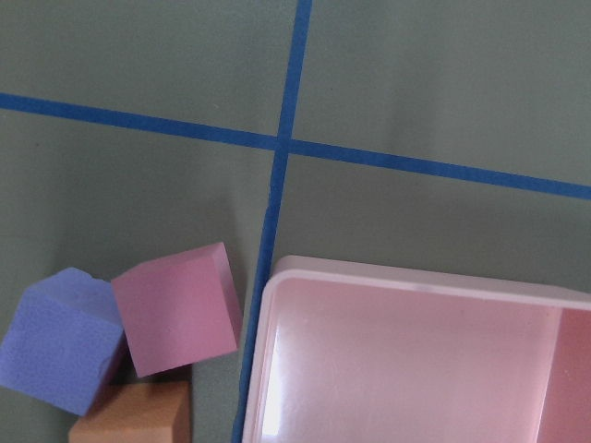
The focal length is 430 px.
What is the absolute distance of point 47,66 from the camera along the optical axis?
28.7 cm

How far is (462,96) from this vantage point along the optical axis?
31.2 cm

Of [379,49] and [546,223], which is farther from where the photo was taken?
[546,223]

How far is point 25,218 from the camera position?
29.5cm

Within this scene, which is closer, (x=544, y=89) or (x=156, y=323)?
(x=156, y=323)

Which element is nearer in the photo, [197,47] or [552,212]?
[197,47]

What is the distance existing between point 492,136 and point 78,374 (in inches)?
12.61

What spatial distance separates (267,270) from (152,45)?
0.176 m

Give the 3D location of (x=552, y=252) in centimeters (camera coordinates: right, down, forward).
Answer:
(19.9, 2.5, 32.9)

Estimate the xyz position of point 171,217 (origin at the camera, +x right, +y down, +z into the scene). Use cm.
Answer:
(-8.8, -0.2, 30.3)

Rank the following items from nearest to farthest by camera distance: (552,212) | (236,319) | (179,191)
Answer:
1. (236,319)
2. (179,191)
3. (552,212)

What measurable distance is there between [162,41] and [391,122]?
17.0 cm

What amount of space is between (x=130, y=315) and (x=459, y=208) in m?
0.239

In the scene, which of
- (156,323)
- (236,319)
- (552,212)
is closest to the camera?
(156,323)

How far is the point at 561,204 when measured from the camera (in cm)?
32.6

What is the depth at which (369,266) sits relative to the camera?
299 mm

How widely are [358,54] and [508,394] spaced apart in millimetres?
284

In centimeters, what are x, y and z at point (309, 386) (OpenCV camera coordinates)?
(1.1, 12.5, 32.0)

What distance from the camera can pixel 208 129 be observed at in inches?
11.79

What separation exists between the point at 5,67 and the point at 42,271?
14.1 centimetres

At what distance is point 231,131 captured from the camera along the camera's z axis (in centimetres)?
30.1

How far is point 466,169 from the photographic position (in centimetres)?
31.7

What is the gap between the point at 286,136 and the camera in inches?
11.98
